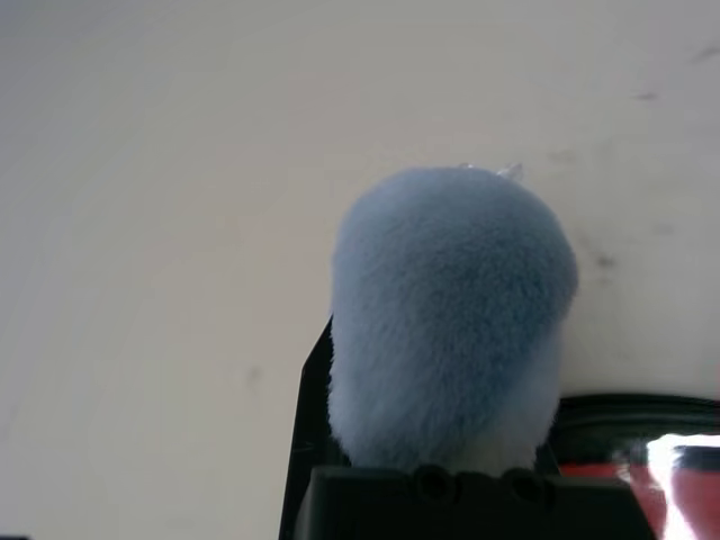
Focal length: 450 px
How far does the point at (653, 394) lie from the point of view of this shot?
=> 14.3 cm
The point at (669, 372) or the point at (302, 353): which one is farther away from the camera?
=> The point at (302, 353)
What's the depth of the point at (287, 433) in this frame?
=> 19.8 cm
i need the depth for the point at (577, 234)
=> 17.1 cm
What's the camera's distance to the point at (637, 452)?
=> 13.7 cm
